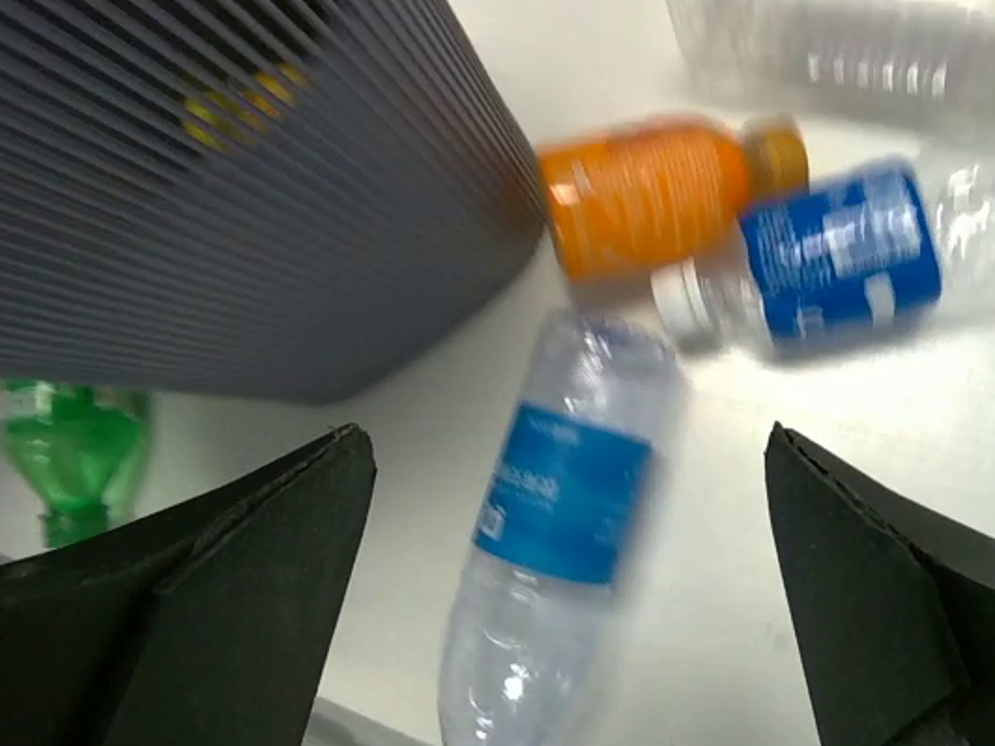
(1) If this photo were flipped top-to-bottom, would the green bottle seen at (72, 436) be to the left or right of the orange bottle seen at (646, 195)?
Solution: left
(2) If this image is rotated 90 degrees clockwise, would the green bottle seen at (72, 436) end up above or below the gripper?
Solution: above
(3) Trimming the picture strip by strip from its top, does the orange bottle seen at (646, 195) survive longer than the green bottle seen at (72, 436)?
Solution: no
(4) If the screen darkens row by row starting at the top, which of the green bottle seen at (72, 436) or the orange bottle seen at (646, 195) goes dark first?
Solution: the orange bottle
